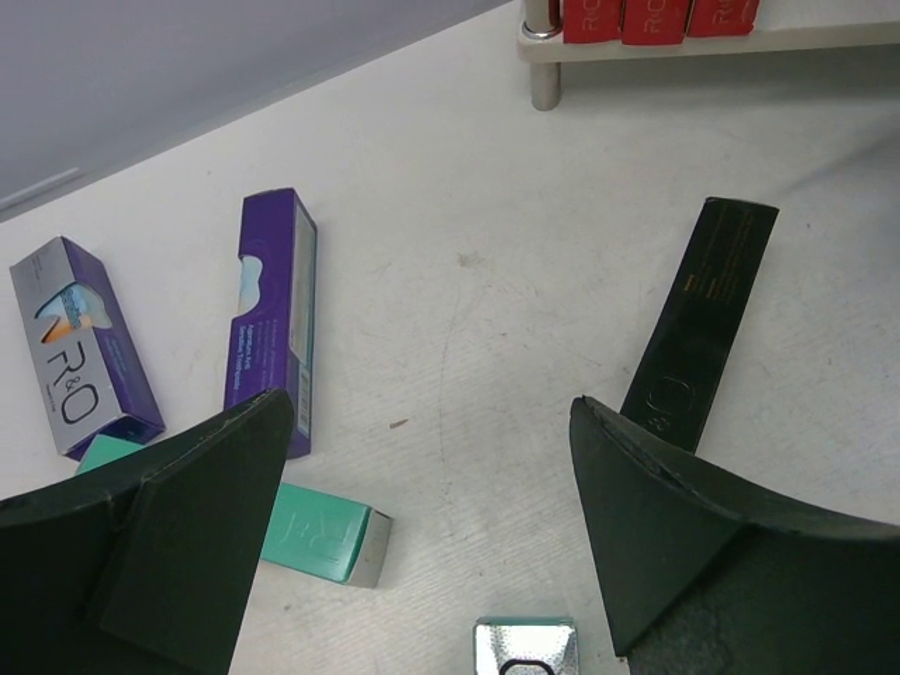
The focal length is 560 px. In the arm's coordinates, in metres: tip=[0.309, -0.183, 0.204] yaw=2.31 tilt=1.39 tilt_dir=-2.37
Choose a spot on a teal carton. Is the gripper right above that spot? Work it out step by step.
Teal carton: at (317, 536)
Spot straight below the gripper: (498, 534)
Error right in the image ≈ -0.087 m
Error up in the image ≈ -0.008 m
Image right, in the arm's axes = (cos(yaw), sin(yaw)) = (cos(2.31), sin(2.31)) = (-0.674, 0.739)
Image up, in the arm's axes = (-sin(yaw), cos(yaw)) = (-0.739, -0.674)
Move = error right * image right + error up * image up = -0.087 * (-0.674, 0.739) + (-0.008) * (-0.739, -0.674) = (0.065, -0.059) m
Goal = tip + move = (0.309, -0.183) + (0.065, -0.059) = (0.374, -0.242) m
Distance to move = sqrt(0.065^2 + (-0.059)^2) = 0.088 m
Lined up (within 0.02 m)? 0.088 >= 0.02, so no
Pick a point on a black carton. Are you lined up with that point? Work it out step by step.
Black carton: at (703, 324)
Spot straight below the gripper: (498, 534)
Error right in the image ≈ 0.119 m
Error up in the image ≈ 0.098 m
Image right, in the arm's axes = (cos(yaw), sin(yaw)) = (cos(2.31), sin(2.31)) = (-0.674, 0.739)
Image up, in the arm's axes = (-sin(yaw), cos(yaw)) = (-0.739, -0.674)
Move = error right * image right + error up * image up = 0.119 * (-0.674, 0.739) + 0.098 * (-0.739, -0.674) = (-0.153, 0.022) m
Goal = tip + move = (0.309, -0.183) + (-0.153, 0.022) = (0.156, -0.161) m
Distance to move = sqrt((-0.153)^2 + 0.022^2) = 0.155 m
Lined up (within 0.02 m)? 0.155 >= 0.02, so no
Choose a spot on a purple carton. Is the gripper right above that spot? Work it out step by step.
Purple carton: at (274, 318)
Spot straight below the gripper: (498, 534)
Error right in the image ≈ -0.133 m
Error up in the image ≈ 0.124 m
Image right, in the arm's axes = (cos(yaw), sin(yaw)) = (cos(2.31), sin(2.31)) = (-0.674, 0.739)
Image up, in the arm's axes = (-sin(yaw), cos(yaw)) = (-0.739, -0.674)
Move = error right * image right + error up * image up = -0.133 * (-0.674, 0.739) + 0.124 * (-0.739, -0.674) = (-0.002, -0.182) m
Goal = tip + move = (0.309, -0.183) + (-0.002, -0.182) = (0.307, -0.365) m
Distance to move = sqrt((-0.002)^2 + (-0.182)^2) = 0.182 m
Lined up (within 0.02 m)? 0.182 >= 0.02, so no
